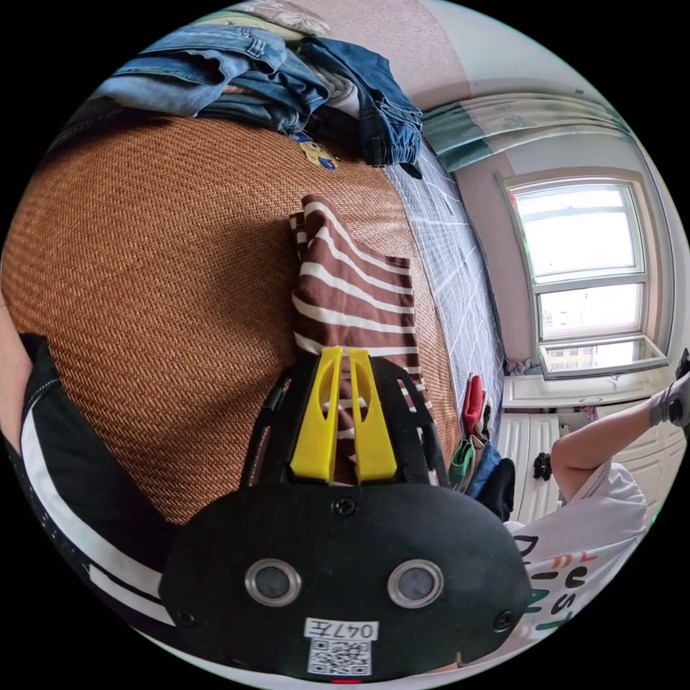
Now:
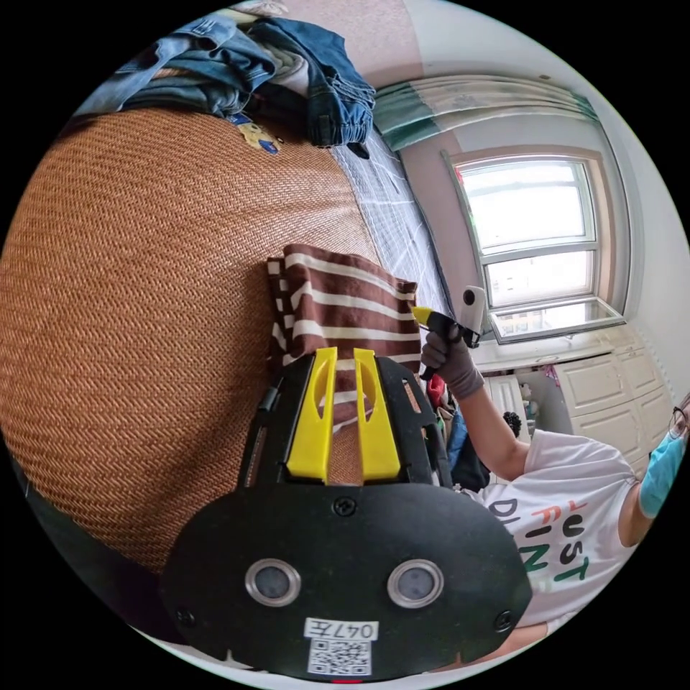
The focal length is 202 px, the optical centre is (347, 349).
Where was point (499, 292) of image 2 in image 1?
[552, 326]
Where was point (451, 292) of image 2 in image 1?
[501, 320]
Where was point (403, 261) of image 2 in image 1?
[452, 280]
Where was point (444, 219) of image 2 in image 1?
[498, 244]
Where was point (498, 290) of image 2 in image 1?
[551, 324]
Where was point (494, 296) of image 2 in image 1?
[545, 328]
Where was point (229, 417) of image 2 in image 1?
[266, 378]
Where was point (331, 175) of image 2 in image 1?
[383, 192]
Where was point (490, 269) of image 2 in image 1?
[543, 299]
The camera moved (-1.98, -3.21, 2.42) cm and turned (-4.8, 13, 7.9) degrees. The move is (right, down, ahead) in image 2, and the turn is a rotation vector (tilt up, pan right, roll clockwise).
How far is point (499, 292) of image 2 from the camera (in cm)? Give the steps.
Match in image 1: (552, 326)
Lens distortion: too large to triangulate
Depth ≈ 243.4 cm
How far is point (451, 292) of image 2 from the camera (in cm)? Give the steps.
Match in image 1: (501, 320)
Lens distortion: too large to triangulate
Depth ≈ 247.9 cm
